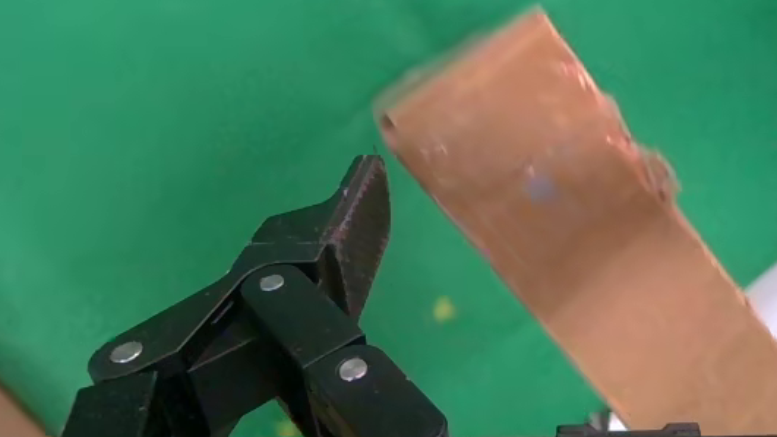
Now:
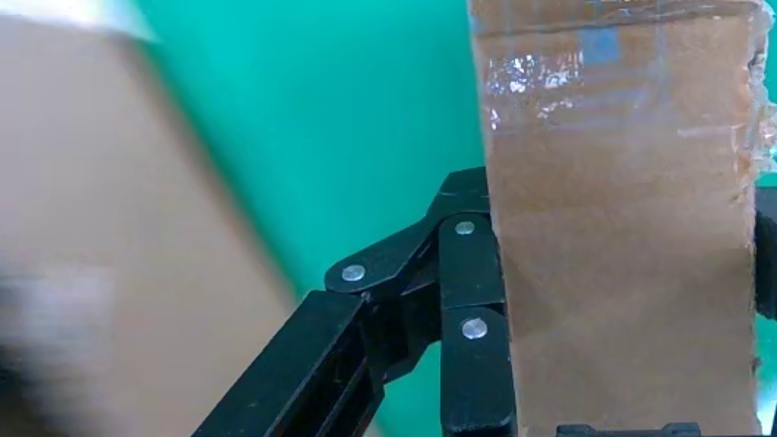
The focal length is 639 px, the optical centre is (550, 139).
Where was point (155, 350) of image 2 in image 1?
out of view
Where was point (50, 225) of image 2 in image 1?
out of view
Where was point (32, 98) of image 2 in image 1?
out of view
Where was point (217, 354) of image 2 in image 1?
out of view
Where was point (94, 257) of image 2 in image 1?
out of view
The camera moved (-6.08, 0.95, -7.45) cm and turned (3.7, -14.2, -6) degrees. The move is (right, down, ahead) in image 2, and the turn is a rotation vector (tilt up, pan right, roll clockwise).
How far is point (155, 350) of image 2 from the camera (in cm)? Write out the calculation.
Same point in image 1: out of view, so can't triangulate
Depth by eye ≈ 46.4 cm
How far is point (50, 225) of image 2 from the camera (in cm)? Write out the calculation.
Same point in image 1: out of view, so can't triangulate
Depth by eye ≈ 44.7 cm
